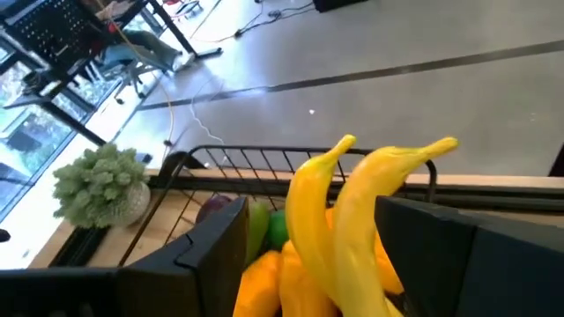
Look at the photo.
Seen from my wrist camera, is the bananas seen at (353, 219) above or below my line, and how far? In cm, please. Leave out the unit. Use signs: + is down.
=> +5.9
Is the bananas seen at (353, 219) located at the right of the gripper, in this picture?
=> yes
